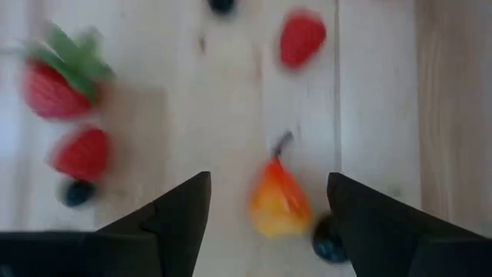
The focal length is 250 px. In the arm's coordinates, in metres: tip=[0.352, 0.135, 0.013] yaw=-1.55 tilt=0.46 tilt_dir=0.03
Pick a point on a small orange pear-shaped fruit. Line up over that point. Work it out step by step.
Small orange pear-shaped fruit: pixel (278, 203)
Spot straight below the gripper: (269, 180)
Gap right in the picture ≈ 0.004 m
Gap up in the picture ≈ -0.010 m
Picture right, in the arm's axes = (cos(yaw), sin(yaw)) = (cos(-1.55), sin(-1.55)) = (0.021, -1.000)
Picture up, in the arm's axes = (-sin(yaw), cos(yaw)) = (1.000, 0.021)
Move = gap right · picture right + gap up · picture up = 0.004 · (0.021, -1.000) + (-0.010) · (1.000, 0.021) = (-0.010, -0.004) m
Target = tip + move = (0.352, 0.135) + (-0.010, -0.004) = (0.342, 0.131) m
Distance to move = √((-0.010)² + (-0.004)²) = 0.011 m
Lined up to begin with (within 0.02 m)? 0.011 < 0.02, so yes
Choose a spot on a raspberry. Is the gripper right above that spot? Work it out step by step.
Raspberry: pixel (302, 38)
Spot straight below the gripper: (269, 180)
Gap right in the picture ≈ 0.018 m
Gap up in the picture ≈ 0.073 m
Picture right, in the arm's axes = (cos(yaw), sin(yaw)) = (cos(-1.55), sin(-1.55)) = (0.021, -1.000)
Picture up, in the arm's axes = (-sin(yaw), cos(yaw)) = (1.000, 0.021)
Move = gap right · picture right + gap up · picture up = 0.018 · (0.021, -1.000) + 0.073 · (1.000, 0.021) = (0.073, -0.016) m
Target = tip + move = (0.352, 0.135) + (0.073, -0.016) = (0.425, 0.119) m
Distance to move = √(0.073² + (-0.016)²) = 0.075 m
Lined up (within 0.02 m)? 0.075 ≥ 0.02, so no
